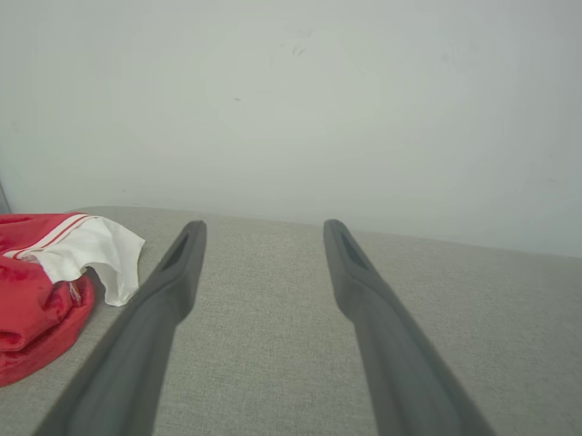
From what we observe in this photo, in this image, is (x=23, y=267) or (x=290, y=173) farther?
(x=290, y=173)

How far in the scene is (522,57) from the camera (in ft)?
1.681

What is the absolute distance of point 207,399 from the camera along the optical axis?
222 mm

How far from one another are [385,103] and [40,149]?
76.8 cm

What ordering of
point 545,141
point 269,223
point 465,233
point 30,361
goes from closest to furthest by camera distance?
point 30,361 < point 269,223 < point 545,141 < point 465,233

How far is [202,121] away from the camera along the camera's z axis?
1.944 ft

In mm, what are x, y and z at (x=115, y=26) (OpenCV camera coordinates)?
(-329, -361, 514)

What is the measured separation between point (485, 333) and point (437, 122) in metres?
0.410

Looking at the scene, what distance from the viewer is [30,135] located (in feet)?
2.042

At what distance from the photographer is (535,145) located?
583 mm

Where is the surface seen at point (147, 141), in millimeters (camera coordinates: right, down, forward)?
(-313, -166, 617)

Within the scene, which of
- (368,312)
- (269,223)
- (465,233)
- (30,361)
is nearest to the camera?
(368,312)

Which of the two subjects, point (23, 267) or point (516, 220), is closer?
point (23, 267)

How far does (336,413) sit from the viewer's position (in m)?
0.224

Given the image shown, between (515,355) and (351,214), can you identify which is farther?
(351,214)

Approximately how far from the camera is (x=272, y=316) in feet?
0.975

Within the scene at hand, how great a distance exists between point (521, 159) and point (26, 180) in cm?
112.2

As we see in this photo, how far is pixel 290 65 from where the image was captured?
538 mm

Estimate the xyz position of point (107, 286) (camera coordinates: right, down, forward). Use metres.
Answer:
(-0.177, 0.066, 0.274)

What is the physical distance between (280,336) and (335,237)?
0.688 feet

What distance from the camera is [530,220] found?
66.0cm

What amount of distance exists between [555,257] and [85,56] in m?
0.911

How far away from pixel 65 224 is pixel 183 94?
1.202ft
